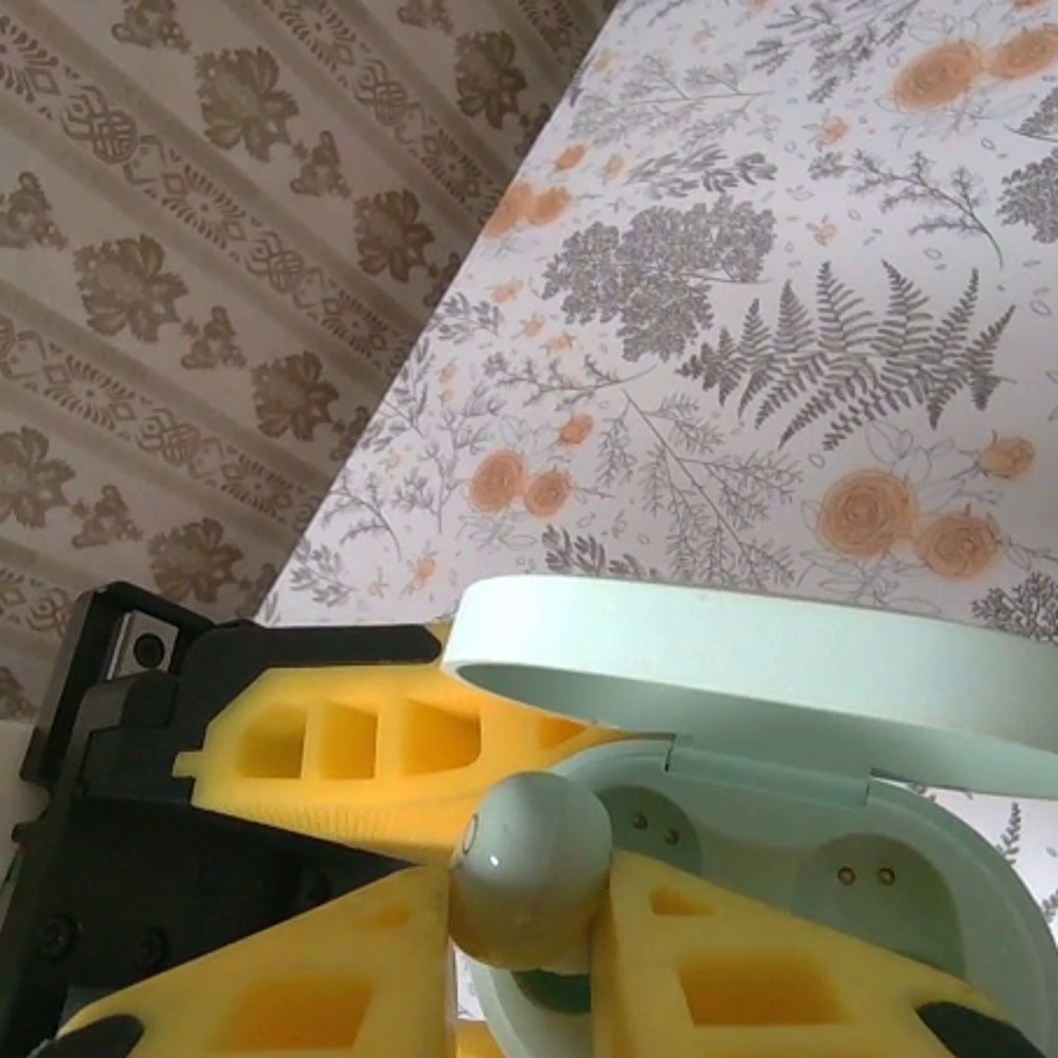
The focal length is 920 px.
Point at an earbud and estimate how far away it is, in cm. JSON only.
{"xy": [531, 869], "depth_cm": 8.3}
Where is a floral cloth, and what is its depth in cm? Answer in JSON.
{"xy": [846, 302], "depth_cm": 43.2}
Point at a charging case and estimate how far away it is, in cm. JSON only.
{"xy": [711, 666], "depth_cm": 6.6}
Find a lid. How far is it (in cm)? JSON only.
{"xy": [774, 678], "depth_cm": 6.5}
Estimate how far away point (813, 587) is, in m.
0.39
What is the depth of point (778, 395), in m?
0.44
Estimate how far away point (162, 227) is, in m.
0.58
